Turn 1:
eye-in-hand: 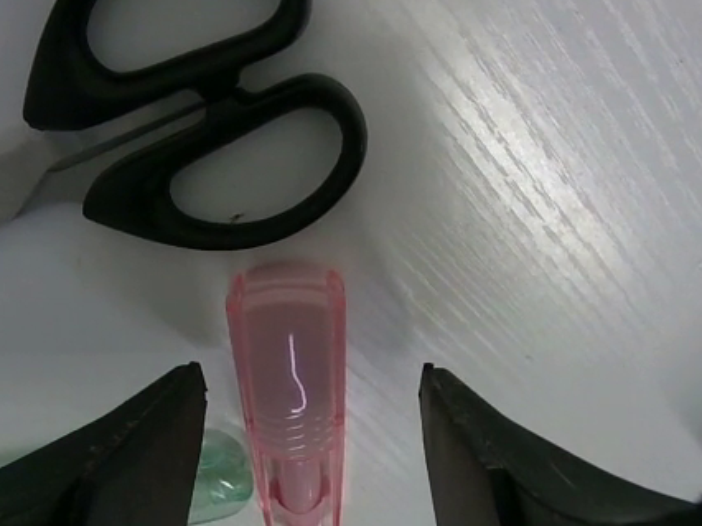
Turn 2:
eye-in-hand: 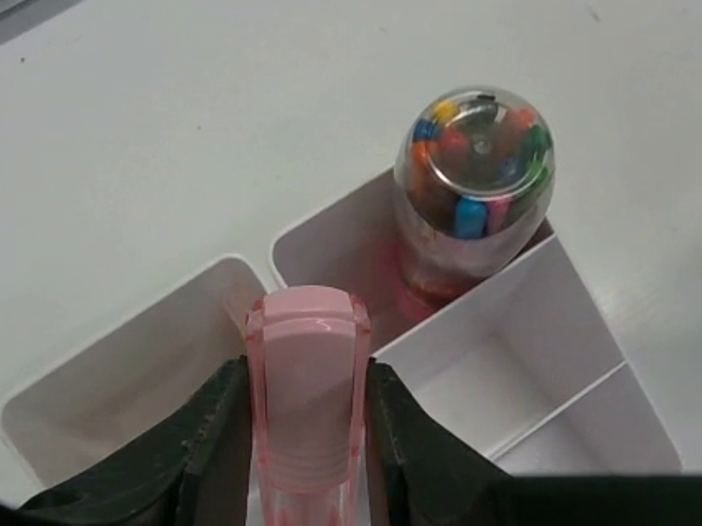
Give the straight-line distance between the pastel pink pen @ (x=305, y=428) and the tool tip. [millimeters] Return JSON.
{"estimate_mm": 12}

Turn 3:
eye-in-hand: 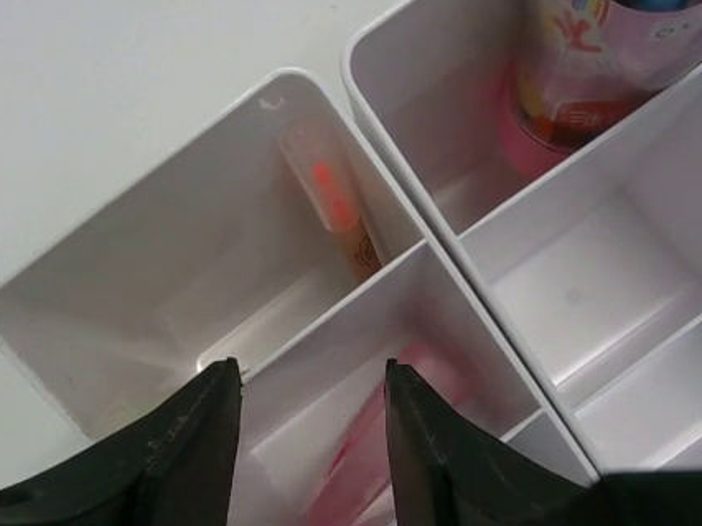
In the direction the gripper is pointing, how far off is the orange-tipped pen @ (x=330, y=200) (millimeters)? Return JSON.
{"estimate_mm": 56}

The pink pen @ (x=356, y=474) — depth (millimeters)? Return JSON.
{"estimate_mm": 249}

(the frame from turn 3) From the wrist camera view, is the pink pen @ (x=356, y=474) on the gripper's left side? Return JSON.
{"estimate": false}

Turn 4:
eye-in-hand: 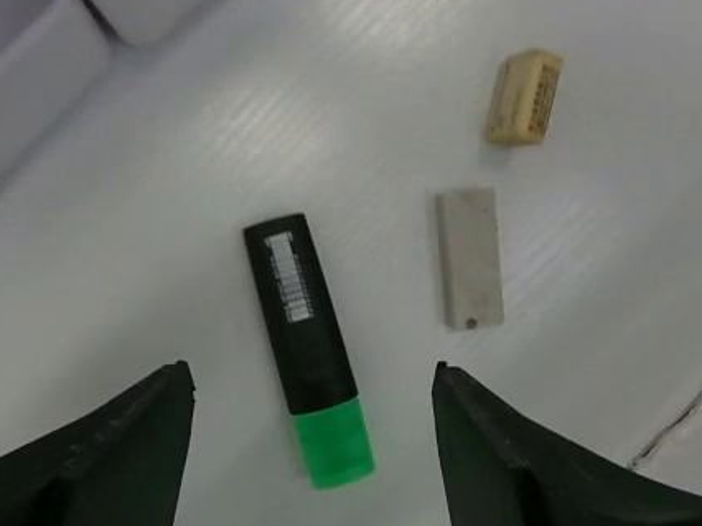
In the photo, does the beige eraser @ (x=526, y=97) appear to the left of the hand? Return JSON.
{"estimate": false}

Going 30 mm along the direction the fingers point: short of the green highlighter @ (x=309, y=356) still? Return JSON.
{"estimate": true}

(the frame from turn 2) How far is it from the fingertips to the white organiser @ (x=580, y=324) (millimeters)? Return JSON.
{"estimate_mm": 145}

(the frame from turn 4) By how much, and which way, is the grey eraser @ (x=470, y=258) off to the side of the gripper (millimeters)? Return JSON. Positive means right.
{"right_mm": 58}

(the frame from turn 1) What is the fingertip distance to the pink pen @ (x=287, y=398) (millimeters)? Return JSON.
{"estimate_mm": 11}

